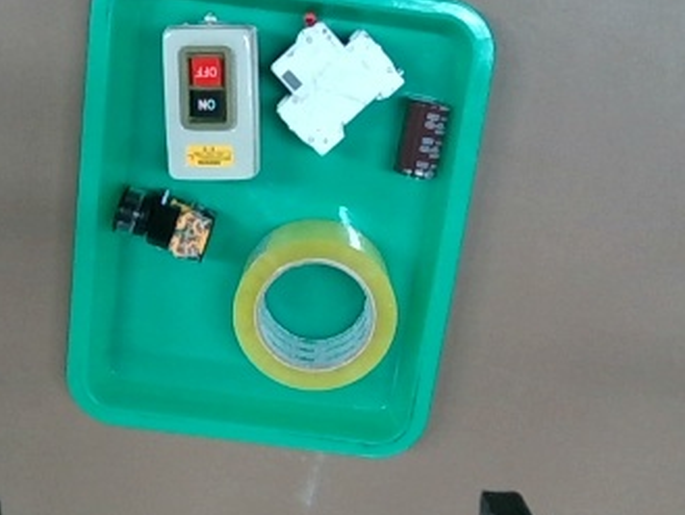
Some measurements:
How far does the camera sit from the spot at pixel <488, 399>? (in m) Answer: 0.631 m
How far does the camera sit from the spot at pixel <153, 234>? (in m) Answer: 0.552 m
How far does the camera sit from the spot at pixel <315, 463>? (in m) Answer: 0.643 m
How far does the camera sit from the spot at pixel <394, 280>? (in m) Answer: 0.598 m
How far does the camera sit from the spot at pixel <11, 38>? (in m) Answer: 0.532 m
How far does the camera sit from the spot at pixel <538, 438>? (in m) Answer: 0.643 m
